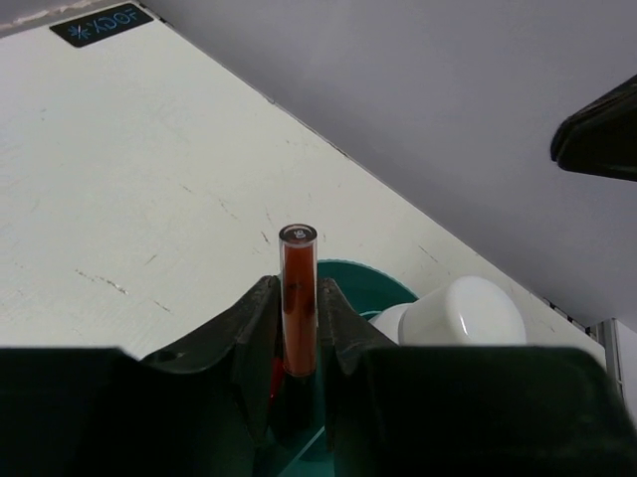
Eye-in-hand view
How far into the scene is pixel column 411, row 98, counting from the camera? 43.2 cm.
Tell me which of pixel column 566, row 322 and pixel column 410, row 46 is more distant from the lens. Pixel column 566, row 322.
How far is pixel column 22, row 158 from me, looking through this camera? 29.0 cm.
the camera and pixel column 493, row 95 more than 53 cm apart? Nope.
